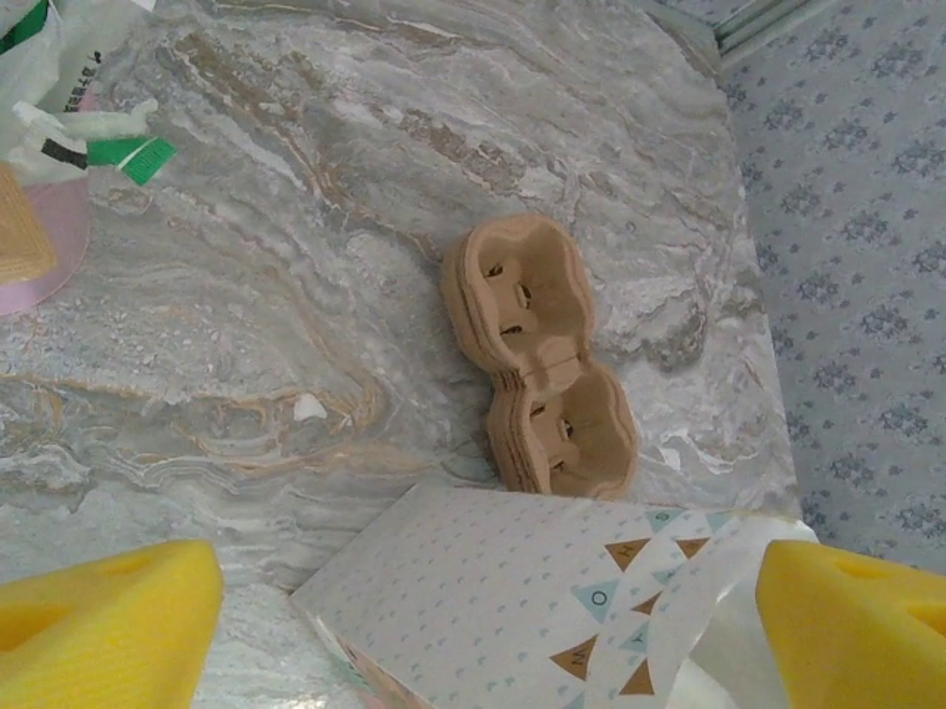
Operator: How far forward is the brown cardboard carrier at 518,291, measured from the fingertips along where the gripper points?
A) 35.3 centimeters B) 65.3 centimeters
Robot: A
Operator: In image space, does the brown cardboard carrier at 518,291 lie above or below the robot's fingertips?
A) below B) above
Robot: B
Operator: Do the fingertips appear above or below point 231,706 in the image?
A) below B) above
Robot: B
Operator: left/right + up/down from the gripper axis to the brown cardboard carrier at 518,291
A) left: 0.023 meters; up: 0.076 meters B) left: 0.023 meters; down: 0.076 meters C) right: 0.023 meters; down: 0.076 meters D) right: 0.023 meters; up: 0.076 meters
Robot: C
